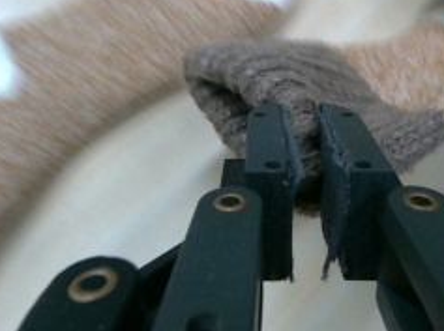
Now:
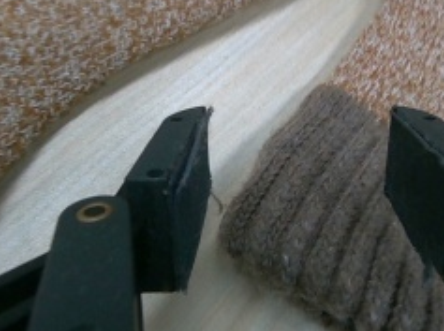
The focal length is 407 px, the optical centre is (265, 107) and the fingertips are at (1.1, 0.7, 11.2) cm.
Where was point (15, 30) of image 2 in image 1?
[57, 93]
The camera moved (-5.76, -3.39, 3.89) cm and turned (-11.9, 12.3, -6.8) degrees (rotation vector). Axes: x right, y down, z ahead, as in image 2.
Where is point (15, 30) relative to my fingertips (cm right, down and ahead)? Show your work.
In image 1: (57, 93)
Lens distortion: small
Without the rotation = (57, 93) rotated by (11.9, -12.3, 6.8) degrees = (-71, -38)
Disparity in x = -71 - 15 = -86 px
Pixels from centre = -71 - 265 = -336 px
Depth = (focal length · move right - pixels from centre · move ahead) / disparity = (407 · (-5.76) - (-336) · 3.89) / (-86) = (-2344.32 - (-1307.04)) / (-86) = -1037.28 / (-86) = 12.1 cm
Right of the camera = (x - centre x) · depth / focal length = (15 - 265) · 12.1 / 407 = -7.4 cm
Down from the camera = (y - centre y) · depth / focal length = (30 - 107) · 12.1 / 407 = -2.3 cm
From the fingertips = (right, down, depth) - fingertips = (-7.4, -2.3, 12.1) - (1.1, 0.7, 11.2) = (-8.5, -3.0, 0.9) cm
Between the fingers? no
